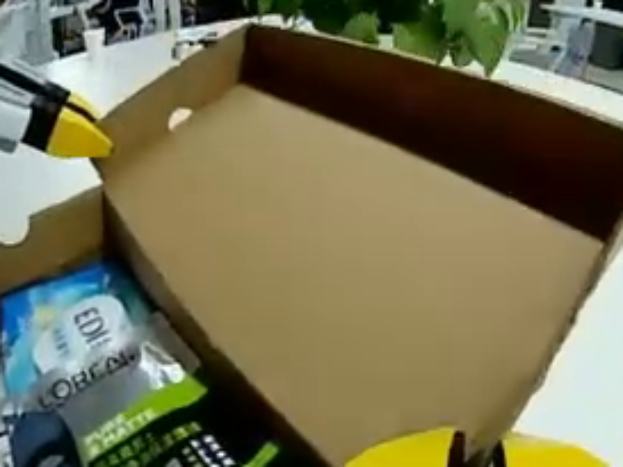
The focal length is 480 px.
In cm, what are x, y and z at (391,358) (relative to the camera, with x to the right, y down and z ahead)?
(2.7, 4.5, 16.9)

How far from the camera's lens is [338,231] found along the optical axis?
0.719ft

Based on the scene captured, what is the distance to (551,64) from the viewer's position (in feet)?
11.589

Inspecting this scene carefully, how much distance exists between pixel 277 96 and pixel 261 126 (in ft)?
0.119

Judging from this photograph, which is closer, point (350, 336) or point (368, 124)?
point (350, 336)

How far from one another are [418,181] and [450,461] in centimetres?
15.2

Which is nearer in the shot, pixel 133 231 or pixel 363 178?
pixel 363 178

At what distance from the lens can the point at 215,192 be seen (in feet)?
0.889

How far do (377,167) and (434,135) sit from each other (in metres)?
0.033

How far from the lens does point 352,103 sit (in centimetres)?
27.2

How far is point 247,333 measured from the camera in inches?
7.74

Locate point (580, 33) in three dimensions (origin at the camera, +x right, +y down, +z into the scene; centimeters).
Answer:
(239.9, -193.1, 370.3)

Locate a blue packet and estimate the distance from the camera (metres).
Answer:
(96, 345), 0.261 metres

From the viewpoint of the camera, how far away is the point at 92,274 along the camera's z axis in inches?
12.99

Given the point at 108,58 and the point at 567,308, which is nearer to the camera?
the point at 567,308

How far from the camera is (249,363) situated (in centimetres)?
18.6

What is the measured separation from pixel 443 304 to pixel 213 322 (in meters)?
0.099

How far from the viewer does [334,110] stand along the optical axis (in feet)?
0.930
